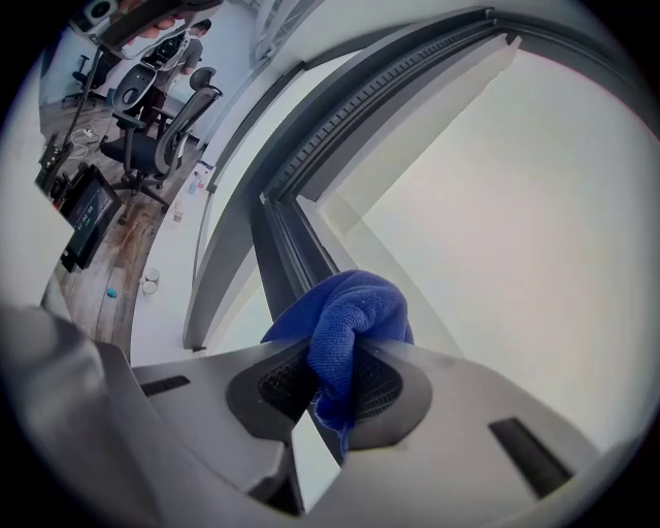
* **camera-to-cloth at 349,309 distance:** 9.3 cm.
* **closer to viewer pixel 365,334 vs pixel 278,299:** Pixel 365,334.
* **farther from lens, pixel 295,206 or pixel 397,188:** Pixel 295,206.
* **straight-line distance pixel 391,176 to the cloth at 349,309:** 19.6 cm.
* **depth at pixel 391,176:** 19.8 cm.
